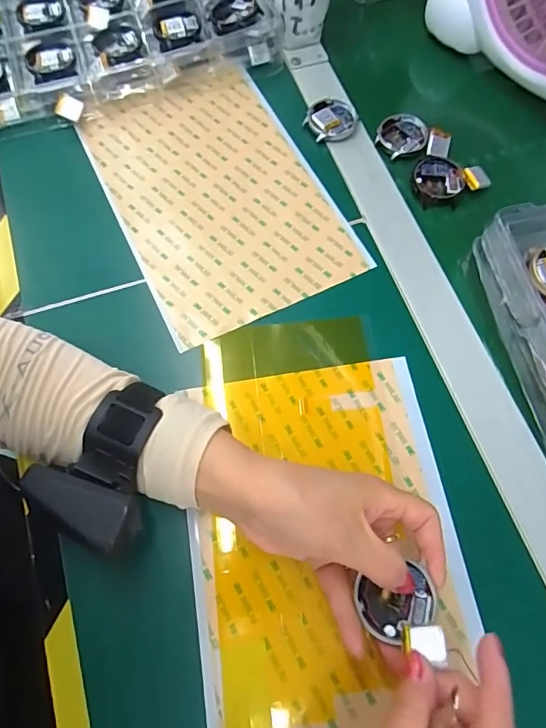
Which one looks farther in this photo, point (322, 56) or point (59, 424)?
point (322, 56)

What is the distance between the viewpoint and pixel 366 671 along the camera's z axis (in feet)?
0.917

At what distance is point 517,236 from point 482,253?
0.030m

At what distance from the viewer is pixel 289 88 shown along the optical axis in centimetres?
47.3

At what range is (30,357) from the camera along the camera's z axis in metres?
0.278

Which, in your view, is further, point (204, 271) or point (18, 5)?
point (18, 5)

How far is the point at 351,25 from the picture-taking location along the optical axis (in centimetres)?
52.5

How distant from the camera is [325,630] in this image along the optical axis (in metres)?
0.287

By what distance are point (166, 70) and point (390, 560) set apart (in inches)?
17.38

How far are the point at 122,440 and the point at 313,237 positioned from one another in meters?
0.225

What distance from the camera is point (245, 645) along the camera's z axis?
0.284m

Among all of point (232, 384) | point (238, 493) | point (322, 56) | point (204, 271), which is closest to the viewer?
point (238, 493)

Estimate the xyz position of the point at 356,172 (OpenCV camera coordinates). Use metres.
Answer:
(0.073, -0.168, 0.415)

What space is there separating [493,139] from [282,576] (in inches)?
18.69

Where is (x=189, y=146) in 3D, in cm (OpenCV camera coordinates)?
(-7.5, -19.3, 42.0)

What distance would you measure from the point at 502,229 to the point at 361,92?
331 mm

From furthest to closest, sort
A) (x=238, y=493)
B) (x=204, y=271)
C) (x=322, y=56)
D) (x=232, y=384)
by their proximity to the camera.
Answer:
(x=322, y=56)
(x=204, y=271)
(x=232, y=384)
(x=238, y=493)

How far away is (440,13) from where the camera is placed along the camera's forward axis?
46.4 centimetres

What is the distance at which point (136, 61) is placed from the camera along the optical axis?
41.8 cm

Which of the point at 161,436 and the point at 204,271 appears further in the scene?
the point at 204,271

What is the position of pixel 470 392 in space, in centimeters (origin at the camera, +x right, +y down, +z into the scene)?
(14.6, 2.1, 34.9)

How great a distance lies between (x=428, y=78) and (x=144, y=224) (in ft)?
1.192

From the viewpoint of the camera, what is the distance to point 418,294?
1.167 ft
